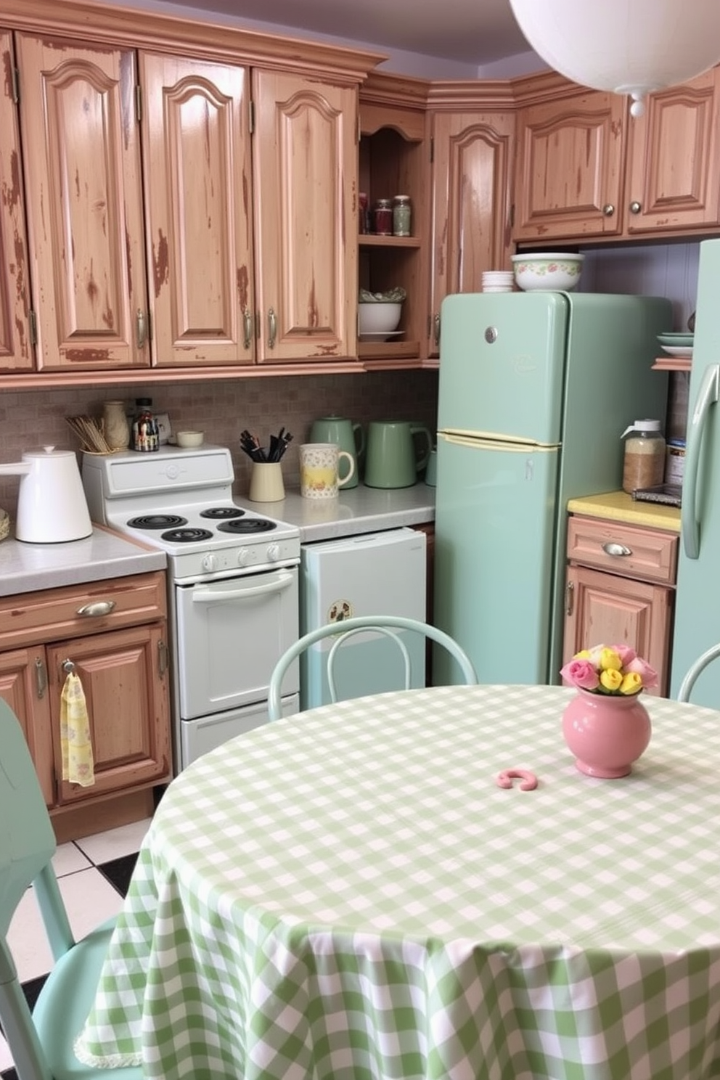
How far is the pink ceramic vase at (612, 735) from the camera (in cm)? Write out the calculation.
Edge pixels: (562, 732), (651, 732)
True size ~ 13.8 cm
Size in pixels = 651 - 562 = 89 px
Focal length ~ 1000 px
Distance from the camera = focal length * true size / size in pixels = 1000 * 13.8 / 89 = 155.1 cm
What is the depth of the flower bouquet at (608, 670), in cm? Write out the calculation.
Edge pixels: (560, 672), (655, 672)
True size ~ 14.5 cm
Size in pixels = 655 - 560 = 95 px
Distance from the camera = focal length * true size / size in pixels = 1000 * 14.5 / 95 = 152.6 cm
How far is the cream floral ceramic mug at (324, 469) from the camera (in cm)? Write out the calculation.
Edge pixels: (327, 444), (327, 500)
True size ~ 20.2 cm
Size in pixels = 500 - 444 = 56 px
Distance from the camera = focal length * true size / size in pixels = 1000 * 20.2 / 56 = 360.7 cm
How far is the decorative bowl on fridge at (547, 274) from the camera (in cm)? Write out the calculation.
Edge pixels: (512, 271), (581, 271)
True size ~ 22.9 cm
Size in pixels = 581 - 512 = 69 px
Distance from the camera = focal length * true size / size in pixels = 1000 * 22.9 / 69 = 331.9 cm
